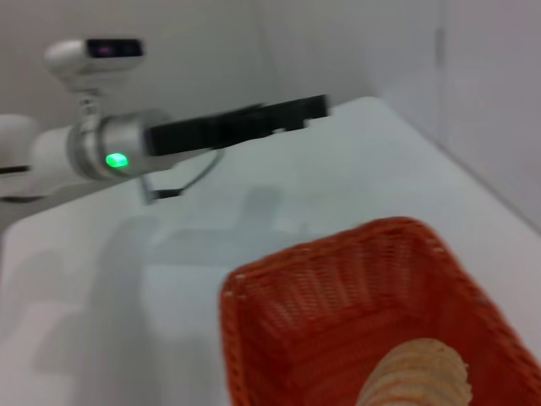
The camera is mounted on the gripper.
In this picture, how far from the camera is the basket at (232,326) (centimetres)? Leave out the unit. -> 41.7
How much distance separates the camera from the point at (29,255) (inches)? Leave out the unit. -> 27.0
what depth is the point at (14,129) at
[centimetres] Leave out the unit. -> 51.7
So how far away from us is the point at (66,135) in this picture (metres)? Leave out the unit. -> 0.501
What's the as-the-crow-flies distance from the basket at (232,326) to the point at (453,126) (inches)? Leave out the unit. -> 14.8
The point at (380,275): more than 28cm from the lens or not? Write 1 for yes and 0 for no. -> 1
